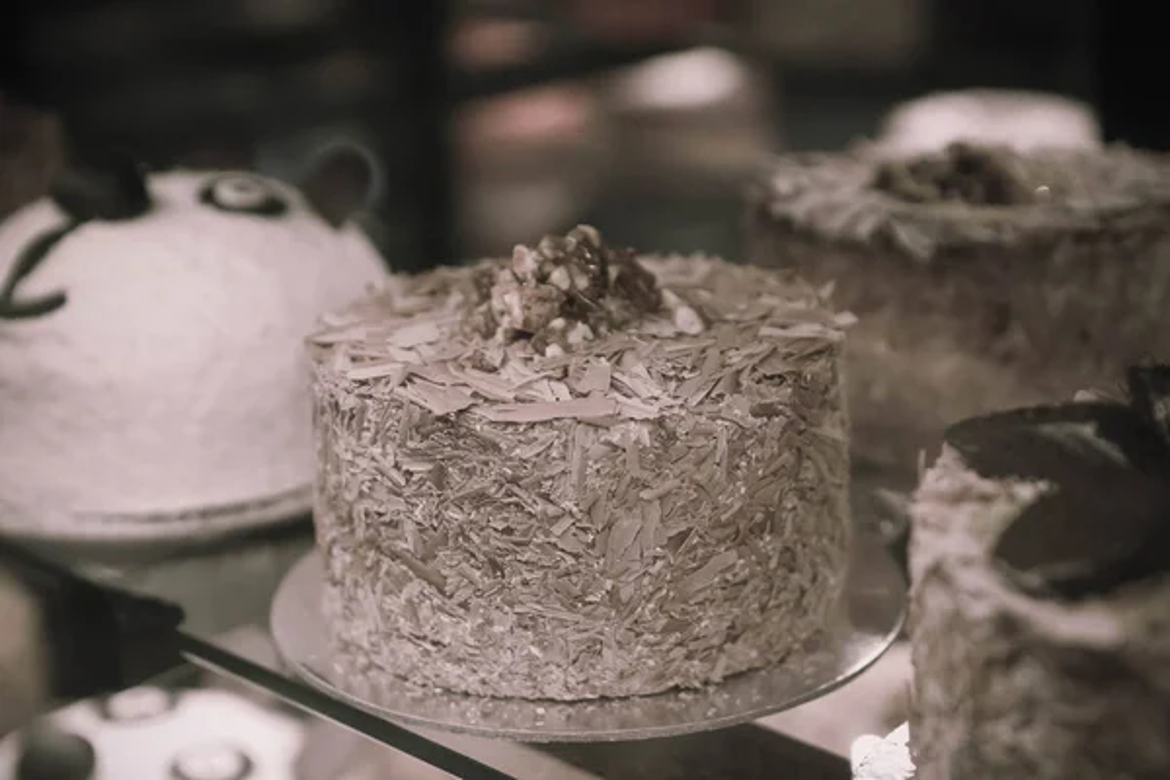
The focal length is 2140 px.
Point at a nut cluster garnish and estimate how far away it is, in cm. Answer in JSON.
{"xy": [570, 295], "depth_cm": 73.5}
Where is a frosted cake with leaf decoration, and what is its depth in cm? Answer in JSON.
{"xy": [580, 474], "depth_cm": 68.5}
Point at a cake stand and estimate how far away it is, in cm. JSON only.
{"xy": [617, 714], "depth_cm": 70.6}
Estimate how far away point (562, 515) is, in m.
0.690
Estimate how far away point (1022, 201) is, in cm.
87.3
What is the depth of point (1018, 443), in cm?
63.2
